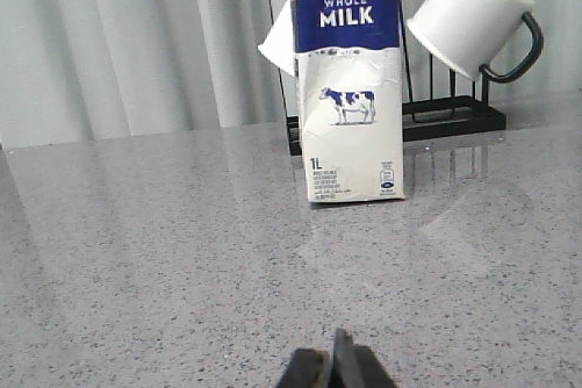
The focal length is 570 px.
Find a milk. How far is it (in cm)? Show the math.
Pixel: (346, 40)
Opposite edges: (298, 101), (400, 98)
Apparent size = sqrt((400 - 298)^2 + (101 - 98)^2) = 102 px
True size ≈ 7.1 cm
Depth = focal length * true size / apparent size = 570 * 7.1 / 102 = 39.7 cm
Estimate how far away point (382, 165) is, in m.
0.42
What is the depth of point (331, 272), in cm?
33.6
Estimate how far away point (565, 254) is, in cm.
32.8
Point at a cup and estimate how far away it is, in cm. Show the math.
Pixel: (462, 31)
Opposite edges: (419, 41), (543, 41)
Apparent size = 543 - 419 = 124 px
True size ≈ 11.1 cm
Depth = focal length * true size / apparent size = 570 * 11.1 / 124 = 51.0 cm
